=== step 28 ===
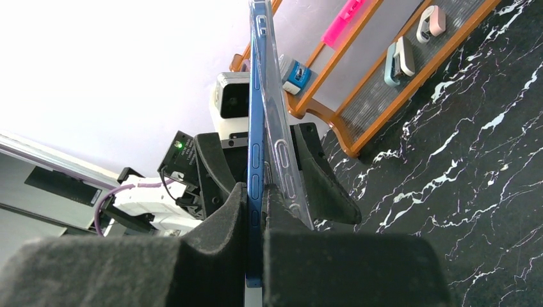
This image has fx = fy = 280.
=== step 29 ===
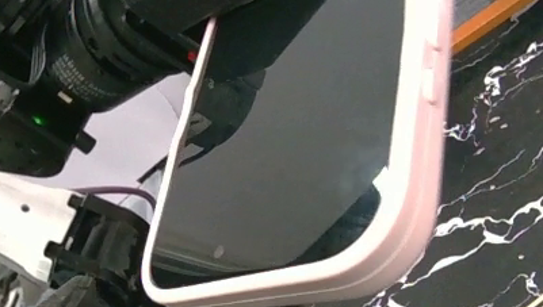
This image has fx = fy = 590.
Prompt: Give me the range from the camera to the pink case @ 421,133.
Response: 102 millimeters

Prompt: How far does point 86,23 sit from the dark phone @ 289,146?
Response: 149 millimeters

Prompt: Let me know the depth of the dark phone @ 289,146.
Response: 124 millimeters

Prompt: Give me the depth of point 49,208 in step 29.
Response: 444 millimeters

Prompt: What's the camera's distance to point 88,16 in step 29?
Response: 236 millimeters

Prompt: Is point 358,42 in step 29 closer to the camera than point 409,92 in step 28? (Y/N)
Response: Y

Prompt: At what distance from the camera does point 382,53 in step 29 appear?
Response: 116 millimeters

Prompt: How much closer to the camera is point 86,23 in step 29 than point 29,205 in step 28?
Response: 2543 millimeters

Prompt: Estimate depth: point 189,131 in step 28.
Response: 767 millimeters

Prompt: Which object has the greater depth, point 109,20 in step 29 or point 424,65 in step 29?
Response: point 109,20 in step 29

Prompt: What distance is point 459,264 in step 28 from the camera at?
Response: 313 millimeters

